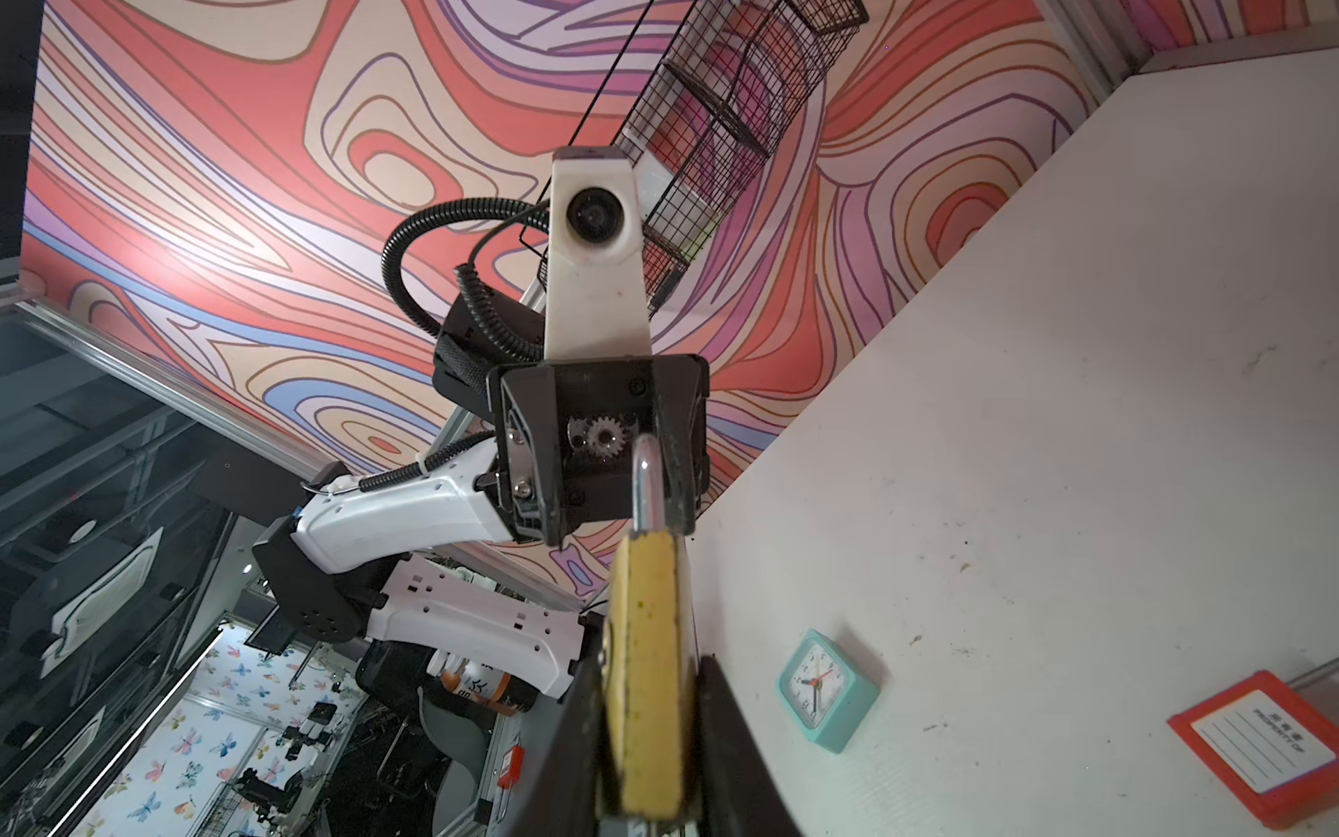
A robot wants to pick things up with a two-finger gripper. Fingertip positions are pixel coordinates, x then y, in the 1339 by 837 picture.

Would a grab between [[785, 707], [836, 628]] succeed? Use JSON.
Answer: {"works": true}

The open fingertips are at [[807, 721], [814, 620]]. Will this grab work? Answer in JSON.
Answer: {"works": false, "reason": "finger_hits_object"}

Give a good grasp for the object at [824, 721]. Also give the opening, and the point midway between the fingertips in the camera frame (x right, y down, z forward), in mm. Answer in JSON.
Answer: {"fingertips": [[810, 750], [847, 637]], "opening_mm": 87, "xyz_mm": [155, 213, 387]}

